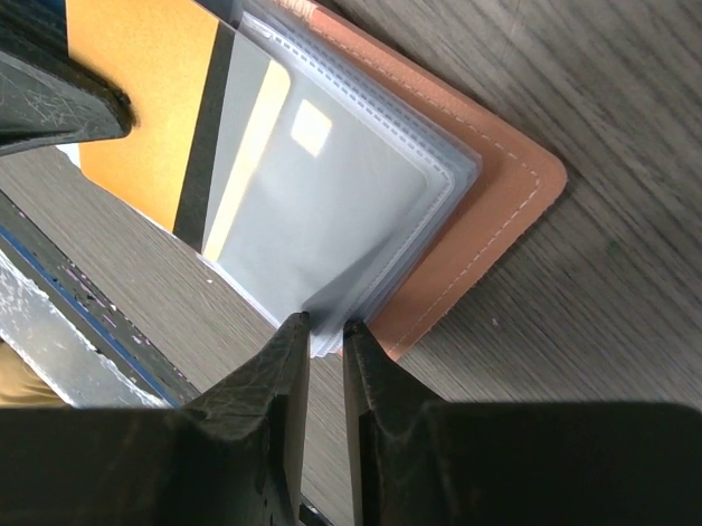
Distance, the surface at (593,105) to the surface at (424,347)? Answer in a sentence. Answer: The real-world distance between the surface at (593,105) and the surface at (424,347) is approximately 8.3 cm.
Tell me the distance from the viewpoint to the surface at (123,345). Answer in a sentence. Answer: The surface at (123,345) is at a depth of 34.2 cm.
which is deeper the surface at (256,115) or the surface at (593,105)
Answer in a sentence. Answer: Looking at the surface at (256,115) and the surface at (593,105), the one further back is the surface at (256,115).
Which one is more distant from the lens: the surface at (424,347) or the surface at (620,288)? Answer in a sentence. Answer: Looking at the surface at (424,347) and the surface at (620,288), the one further back is the surface at (424,347).
Estimate, in the real 3D scene, the distance from the surface at (123,345) to the surface at (256,115). Answer in a sentence. Answer: As the crow flies, the surface at (123,345) to the surface at (256,115) is 29.0 cm.
Distance between the surface at (272,408) and the surface at (620,288) please
Answer in a sentence. Answer: The real-world distance between the surface at (272,408) and the surface at (620,288) is approximately 7.1 cm.
Can you tell if the surface at (272,408) is more than 3.7 cm away from the camera? (yes/no) Answer: yes
